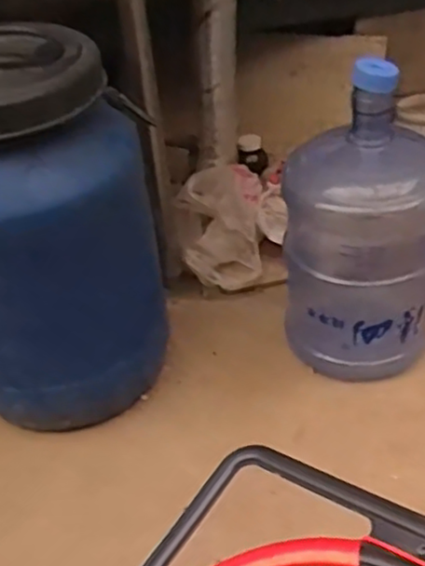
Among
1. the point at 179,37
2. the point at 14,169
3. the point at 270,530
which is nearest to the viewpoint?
the point at 270,530

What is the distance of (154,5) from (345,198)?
0.51 metres

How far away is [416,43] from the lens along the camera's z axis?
1630 millimetres

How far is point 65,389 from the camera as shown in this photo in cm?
108.2

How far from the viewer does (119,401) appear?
3.822 ft

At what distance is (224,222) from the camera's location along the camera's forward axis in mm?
1354

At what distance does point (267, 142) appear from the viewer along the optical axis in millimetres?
1558

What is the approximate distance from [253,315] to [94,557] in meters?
0.52

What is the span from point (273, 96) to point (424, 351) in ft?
2.12

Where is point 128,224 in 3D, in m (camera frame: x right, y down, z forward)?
(-0.126, -0.086, 1.043)

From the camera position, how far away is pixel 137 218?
105.1cm

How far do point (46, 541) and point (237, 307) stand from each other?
1.819 feet

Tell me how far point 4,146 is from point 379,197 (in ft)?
1.67

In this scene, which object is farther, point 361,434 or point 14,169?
point 361,434

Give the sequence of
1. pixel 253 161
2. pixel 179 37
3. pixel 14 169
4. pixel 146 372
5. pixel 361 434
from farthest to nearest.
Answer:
pixel 253 161
pixel 179 37
pixel 146 372
pixel 361 434
pixel 14 169

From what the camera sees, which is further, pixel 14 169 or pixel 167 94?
pixel 167 94

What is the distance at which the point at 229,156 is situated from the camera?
59.18 inches

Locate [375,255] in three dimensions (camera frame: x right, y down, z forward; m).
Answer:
(0.235, -0.039, 0.997)

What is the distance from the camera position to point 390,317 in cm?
105.8

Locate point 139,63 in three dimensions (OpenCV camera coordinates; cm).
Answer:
(-11.4, -34.1, 111.6)

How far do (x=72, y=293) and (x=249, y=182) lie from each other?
1.556ft

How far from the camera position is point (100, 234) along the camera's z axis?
40.03 inches

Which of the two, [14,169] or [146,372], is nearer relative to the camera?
[14,169]
